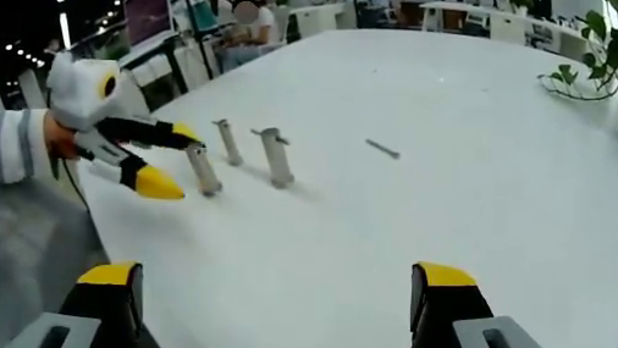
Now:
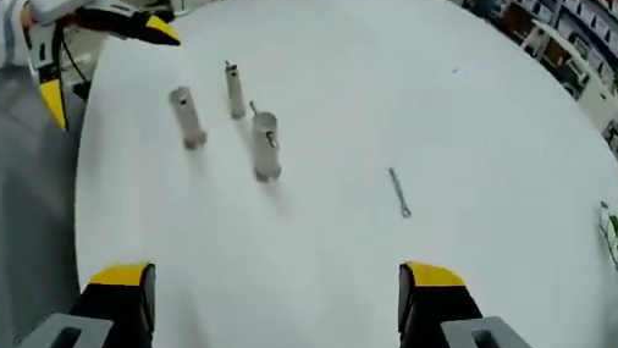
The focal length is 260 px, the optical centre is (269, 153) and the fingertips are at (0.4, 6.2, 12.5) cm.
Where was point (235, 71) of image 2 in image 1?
[225, 123]
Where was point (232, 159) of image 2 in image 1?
[249, 186]
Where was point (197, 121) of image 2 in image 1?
[212, 171]
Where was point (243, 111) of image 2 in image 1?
[240, 158]
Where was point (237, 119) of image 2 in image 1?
[236, 165]
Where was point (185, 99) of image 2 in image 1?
[199, 150]
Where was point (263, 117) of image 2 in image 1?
[267, 131]
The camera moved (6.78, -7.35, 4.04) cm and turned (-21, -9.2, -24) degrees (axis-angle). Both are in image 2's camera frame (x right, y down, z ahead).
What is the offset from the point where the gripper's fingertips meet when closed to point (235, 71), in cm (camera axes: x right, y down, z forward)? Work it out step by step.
Match in image 1: (225, 123)
Lens distortion: small
Without the rotation = (225, 123) rotated by (21, 9.2, 24) degrees = (303, 12)
Parallax in x = 303 - 235 = 68 px
Pixels from centre = 303 - 269 = 34 px
Depth = (focal length * move right - pixels from centre * move ahead) / parallax = (260 * 6.78 - 34 * 4.04) / 68 = (1762.8 - 137.36) / 68 = 1625.44 / 68 = 23.9 cm
Right of the camera: about -3.3 cm
Down from the camera: about -7.8 cm
From the fingertips = (right, down, depth) - fingertips = (-3.3, -7.8, 23.9) - (0.4, 6.2, 12.5) = (-3.7, -14.0, 11.4) cm
If I closed now, would that point be between the fingertips? no
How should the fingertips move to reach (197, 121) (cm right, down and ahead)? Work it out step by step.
Match in image 1: (212, 171)
Lens distortion: small
Without the rotation = (212, 171) rotated by (21, 9.2, 24) degrees = (270, 59)
Parallax in x = 270 - 197 = 73 px
Pixels from centre = 270 - 269 = 1 px
Depth = (focal length * move right - pixels from centre * move ahead) / parallax = (260 * 6.78 - 1 * 4.04) / 73 = (1762.8 - 4.04) / 73 = 1758.76 / 73 = 24.1 cm
Right of the camera: about -6.9 cm
Down from the camera: about -3.1 cm
From the fingertips = (right, down, depth) - fingertips = (-6.9, -3.1, 24.1) - (0.4, 6.2, 12.5) = (-7.3, -9.3, 11.6) cm
If I closed now, would that point be between the fingertips? no
